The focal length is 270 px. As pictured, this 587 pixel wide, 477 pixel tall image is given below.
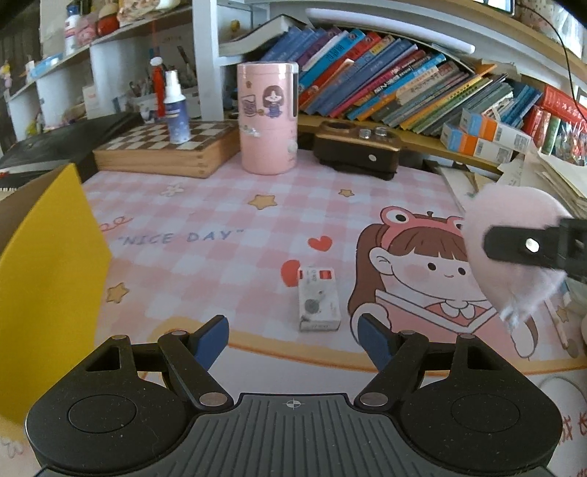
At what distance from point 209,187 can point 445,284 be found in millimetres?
320

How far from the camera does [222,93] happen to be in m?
0.45

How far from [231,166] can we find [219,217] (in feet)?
0.46

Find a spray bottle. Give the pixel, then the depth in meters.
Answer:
(176, 110), 0.338 meters

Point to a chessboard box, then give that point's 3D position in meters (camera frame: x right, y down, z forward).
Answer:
(165, 149), at (-0.200, -0.160, 0.367)

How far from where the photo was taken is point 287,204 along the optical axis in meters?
0.33

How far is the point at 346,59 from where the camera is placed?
396 mm

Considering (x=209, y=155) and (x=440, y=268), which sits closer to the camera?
(x=440, y=268)

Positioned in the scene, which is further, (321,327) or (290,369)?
(321,327)

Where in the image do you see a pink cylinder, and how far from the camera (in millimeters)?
(267, 117), 330 millimeters

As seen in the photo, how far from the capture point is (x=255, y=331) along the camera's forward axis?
0.672 feet

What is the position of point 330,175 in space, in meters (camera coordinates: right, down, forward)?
(0.052, -0.115, 0.392)

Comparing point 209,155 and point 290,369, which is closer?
point 290,369

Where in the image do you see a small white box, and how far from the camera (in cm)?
(317, 299), 20.8 cm

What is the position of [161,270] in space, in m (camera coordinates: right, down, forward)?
(-0.132, 0.018, 0.248)

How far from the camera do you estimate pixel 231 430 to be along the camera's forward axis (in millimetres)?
49

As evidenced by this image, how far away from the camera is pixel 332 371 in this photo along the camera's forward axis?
0.18 metres

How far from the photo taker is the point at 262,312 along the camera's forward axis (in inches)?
8.57

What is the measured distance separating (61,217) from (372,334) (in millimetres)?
239

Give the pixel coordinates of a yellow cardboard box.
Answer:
[48, 286]

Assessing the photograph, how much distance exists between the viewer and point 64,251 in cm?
16.2

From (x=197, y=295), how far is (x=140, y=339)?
65mm
